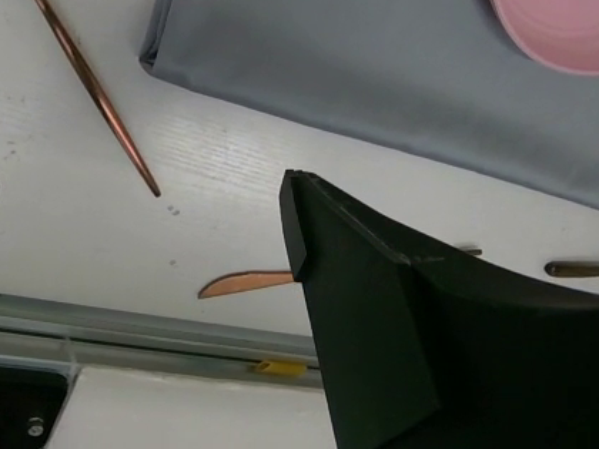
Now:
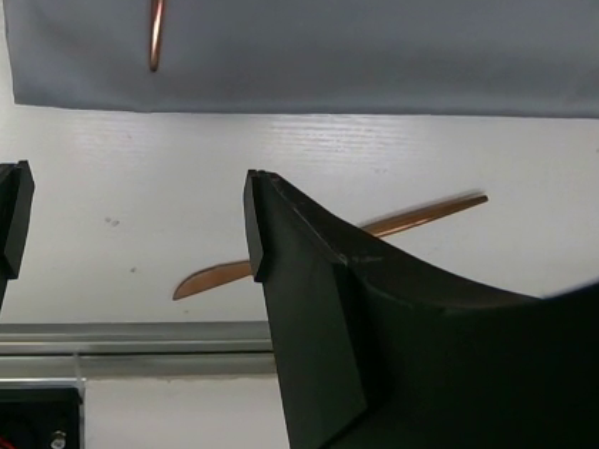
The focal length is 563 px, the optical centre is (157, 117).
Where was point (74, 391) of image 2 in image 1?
[62, 377]
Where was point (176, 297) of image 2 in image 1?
[201, 295]
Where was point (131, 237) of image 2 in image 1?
[186, 229]
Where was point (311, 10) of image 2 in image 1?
[425, 57]
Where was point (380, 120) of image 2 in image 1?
[431, 167]
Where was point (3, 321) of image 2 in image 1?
[20, 294]
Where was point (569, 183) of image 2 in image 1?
[535, 251]
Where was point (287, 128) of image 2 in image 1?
[360, 157]
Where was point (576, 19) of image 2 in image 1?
[596, 120]
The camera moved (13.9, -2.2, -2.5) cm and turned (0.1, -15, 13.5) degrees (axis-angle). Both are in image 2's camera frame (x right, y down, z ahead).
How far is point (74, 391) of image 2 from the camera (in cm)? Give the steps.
Same point in image 1: (62, 377)
Lens distortion: small
Without the rotation = (62, 377) rotated by (-0.1, 15, -13.5) degrees = (273, 377)
Parallax in x = 273 − 74 = 199 px
Pixels from centre = 273 − 157 = 116 px
Depth = (focal length × move right − pixels from centre × move ahead) ÷ parallax = (563 × 13.9 − 116 × (-2.5)) ÷ 199 = (7825.7 − (-290)) ÷ 199 = 8115.7 ÷ 199 = 40.8 cm
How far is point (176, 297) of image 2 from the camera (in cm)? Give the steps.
Same point in image 1: (201, 295)
Lens distortion: small
Without the rotation = (201, 295) rotated by (-0.1, 15, -13.5) degrees = (399, 274)
Parallax in x = 399 − 176 = 223 px
Pixels from centre = 399 − 157 = 242 px
Depth = (focal length × move right − pixels from centre × move ahead) ÷ parallax = (563 × 13.9 − 242 × (-2.5)) ÷ 223 = (7825.7 − (-605)) ÷ 223 = 8430.7 ÷ 223 = 37.8 cm
